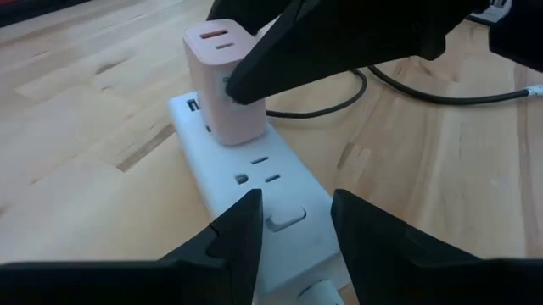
| forward distance from the jaw tips along the gripper's pointing direction to the charger at pixel (226, 80) | 0.02 m |
| Vertical direction from the gripper's centerline to the charger at pixel (226, 80) in wrist view | up |
| the charger at pixel (226, 80) left-right offset from the jaws | left 0.03 m |
